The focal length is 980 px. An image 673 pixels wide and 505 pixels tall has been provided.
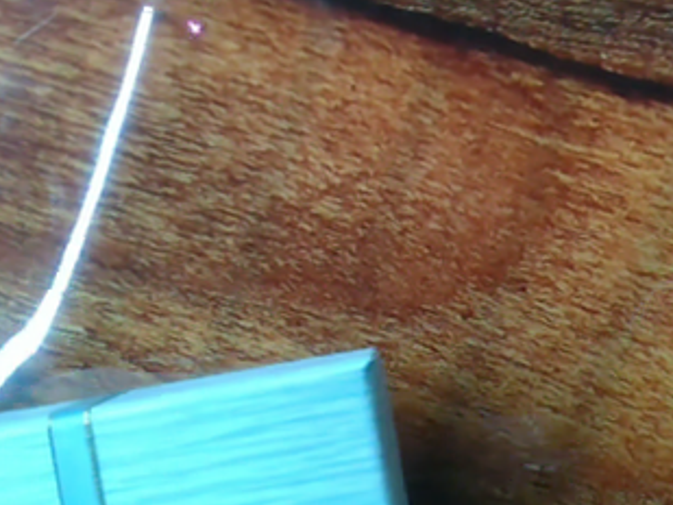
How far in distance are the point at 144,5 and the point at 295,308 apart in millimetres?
107

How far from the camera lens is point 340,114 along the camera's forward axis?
304 mm

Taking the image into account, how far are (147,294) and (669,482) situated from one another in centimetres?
17.4

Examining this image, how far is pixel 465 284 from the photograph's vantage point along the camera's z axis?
290 mm

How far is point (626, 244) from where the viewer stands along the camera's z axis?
0.273 meters

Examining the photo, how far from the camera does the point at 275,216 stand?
0.313m

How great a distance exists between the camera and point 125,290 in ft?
1.090

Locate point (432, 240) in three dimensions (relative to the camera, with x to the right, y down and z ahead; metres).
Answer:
(0.028, -0.004, 0.294)

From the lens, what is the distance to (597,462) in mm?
277

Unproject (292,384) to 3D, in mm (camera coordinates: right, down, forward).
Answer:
(-10, 32, 242)

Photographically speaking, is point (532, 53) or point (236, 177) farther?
point (236, 177)

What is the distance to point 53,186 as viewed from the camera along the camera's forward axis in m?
0.341

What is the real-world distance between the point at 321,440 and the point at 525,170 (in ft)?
0.330

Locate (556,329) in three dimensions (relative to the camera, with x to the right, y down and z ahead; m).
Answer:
(0.064, 0.022, 0.281)

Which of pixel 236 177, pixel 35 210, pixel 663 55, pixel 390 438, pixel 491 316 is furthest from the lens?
pixel 35 210

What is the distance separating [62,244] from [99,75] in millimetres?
57

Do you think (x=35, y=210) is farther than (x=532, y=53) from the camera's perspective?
Yes

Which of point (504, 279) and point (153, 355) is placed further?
point (153, 355)

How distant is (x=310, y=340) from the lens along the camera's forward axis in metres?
0.309

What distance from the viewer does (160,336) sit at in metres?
0.328

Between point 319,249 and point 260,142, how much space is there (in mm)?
38

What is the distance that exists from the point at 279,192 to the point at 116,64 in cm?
6.9

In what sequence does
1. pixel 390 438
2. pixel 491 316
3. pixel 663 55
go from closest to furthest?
pixel 390 438 < pixel 663 55 < pixel 491 316
